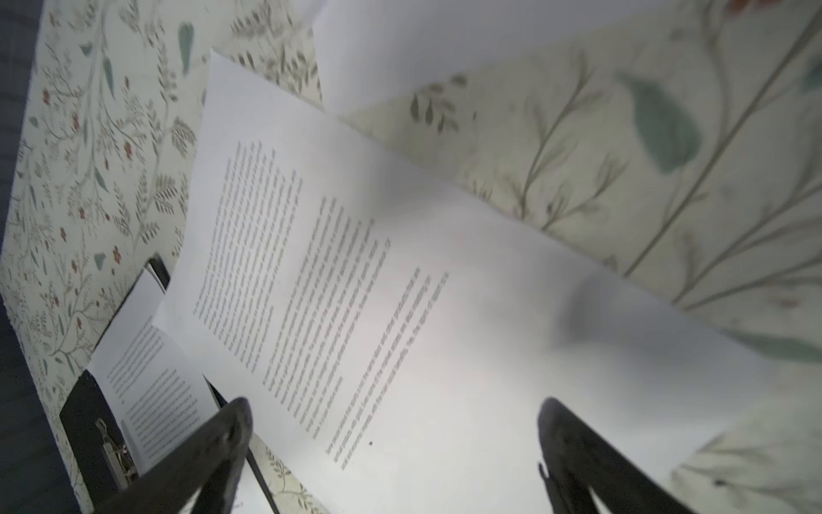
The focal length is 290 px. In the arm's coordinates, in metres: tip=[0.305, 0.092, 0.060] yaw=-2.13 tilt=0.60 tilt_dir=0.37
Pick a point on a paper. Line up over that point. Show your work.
Paper: pixel (395, 320)
Spot straight below the gripper: (444, 350)
Error right in the picture ≈ -0.027 m
Error up in the picture ≈ 0.010 m
Picture right, in the arm's axes = (cos(yaw), sin(yaw)) = (cos(-2.13), sin(-2.13)) = (-0.531, -0.848)
Picture up, in the arm's axes = (-sin(yaw), cos(yaw)) = (0.848, -0.531)
Move = error right × picture right + error up × picture up = -0.027 × (-0.531, -0.848) + 0.010 × (0.848, -0.531) = (0.023, 0.018) m
Goal = tip + move = (0.305, 0.092) + (0.023, 0.018) = (0.328, 0.110) m
Distance to move = √(0.023² + 0.018²) = 0.029 m
Lined up to begin with (within 0.02 m)? 0.029 ≥ 0.02, so no
